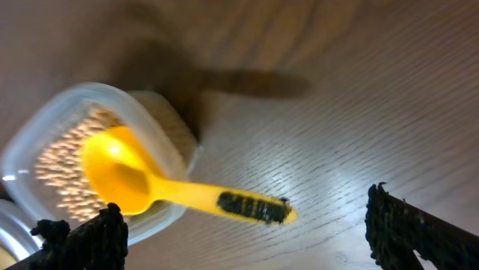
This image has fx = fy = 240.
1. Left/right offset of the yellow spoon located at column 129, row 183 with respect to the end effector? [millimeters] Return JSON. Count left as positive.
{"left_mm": 80}
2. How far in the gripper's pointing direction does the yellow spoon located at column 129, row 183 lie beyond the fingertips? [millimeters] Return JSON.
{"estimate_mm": 75}
